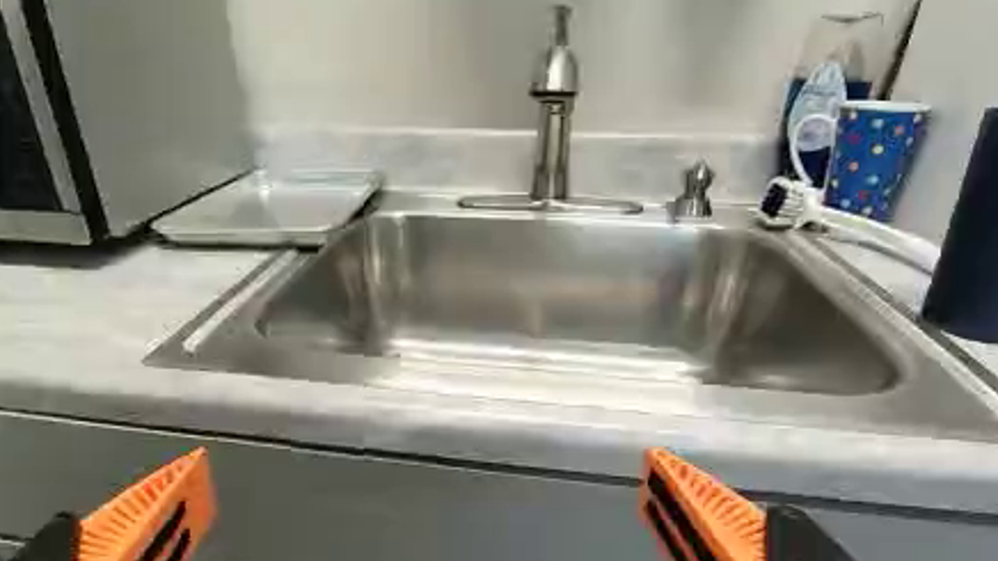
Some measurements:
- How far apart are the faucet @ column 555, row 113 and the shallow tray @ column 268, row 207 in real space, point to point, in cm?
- Approximately 41.0 centimeters.
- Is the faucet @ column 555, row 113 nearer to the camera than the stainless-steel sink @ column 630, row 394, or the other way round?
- Should be the stainless-steel sink.
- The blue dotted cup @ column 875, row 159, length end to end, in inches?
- 5.0 inches or so.
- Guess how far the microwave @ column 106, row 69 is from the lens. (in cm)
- That's 57.0 centimeters.
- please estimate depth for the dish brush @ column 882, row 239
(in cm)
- Its depth is about 59.6 centimeters.
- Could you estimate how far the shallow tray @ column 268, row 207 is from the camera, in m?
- Somewhere near 0.769 meters.
